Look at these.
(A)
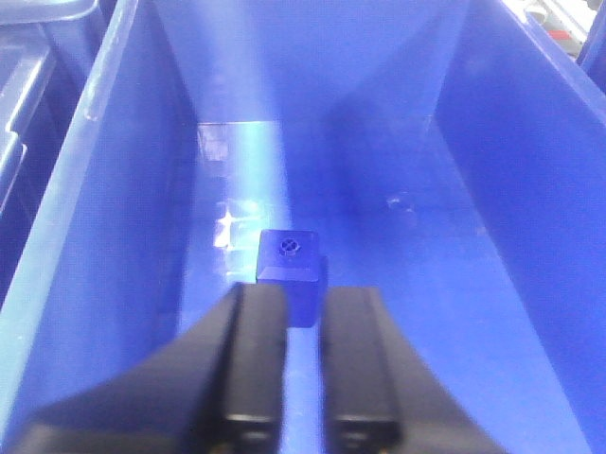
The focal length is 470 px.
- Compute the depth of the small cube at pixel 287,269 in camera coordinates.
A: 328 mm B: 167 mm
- A
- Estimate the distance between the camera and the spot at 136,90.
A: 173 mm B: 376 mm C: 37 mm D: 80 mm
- B
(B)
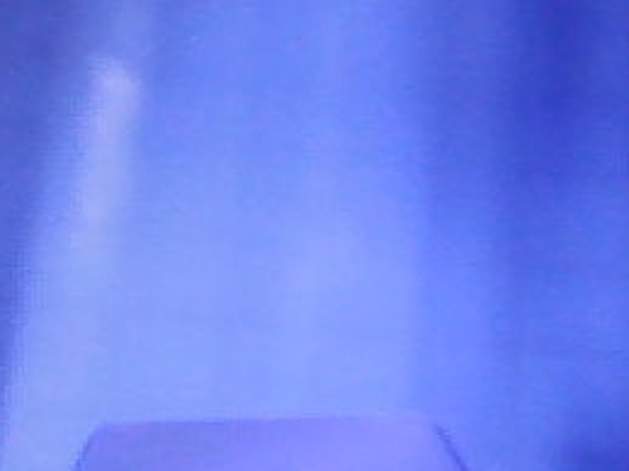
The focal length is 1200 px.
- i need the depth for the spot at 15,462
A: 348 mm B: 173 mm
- A
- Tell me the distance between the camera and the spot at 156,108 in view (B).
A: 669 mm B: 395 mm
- B
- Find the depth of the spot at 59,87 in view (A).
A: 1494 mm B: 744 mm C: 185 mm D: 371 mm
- D
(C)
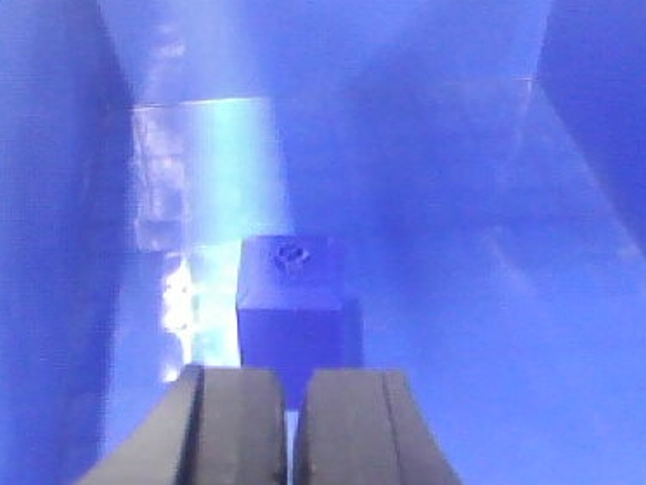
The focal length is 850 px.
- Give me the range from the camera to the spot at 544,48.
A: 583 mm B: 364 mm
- A
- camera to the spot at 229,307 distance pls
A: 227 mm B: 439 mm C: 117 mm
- B
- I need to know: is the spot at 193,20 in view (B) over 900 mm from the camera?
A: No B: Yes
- A
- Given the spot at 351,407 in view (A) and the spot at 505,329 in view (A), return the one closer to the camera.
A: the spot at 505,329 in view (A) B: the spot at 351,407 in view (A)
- B
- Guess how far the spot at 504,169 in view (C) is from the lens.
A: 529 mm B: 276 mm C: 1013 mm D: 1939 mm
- A
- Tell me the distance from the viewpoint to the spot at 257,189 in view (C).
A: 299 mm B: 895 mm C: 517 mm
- C
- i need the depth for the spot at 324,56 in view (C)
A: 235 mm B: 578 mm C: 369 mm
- B
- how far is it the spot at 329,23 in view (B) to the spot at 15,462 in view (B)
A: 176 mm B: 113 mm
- A
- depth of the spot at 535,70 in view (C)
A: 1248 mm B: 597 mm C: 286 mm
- B
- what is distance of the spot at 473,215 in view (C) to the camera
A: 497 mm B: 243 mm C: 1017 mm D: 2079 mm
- A
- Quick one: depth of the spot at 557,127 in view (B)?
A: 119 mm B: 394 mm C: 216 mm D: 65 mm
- B
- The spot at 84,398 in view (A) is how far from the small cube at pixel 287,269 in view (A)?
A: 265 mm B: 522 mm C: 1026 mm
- A
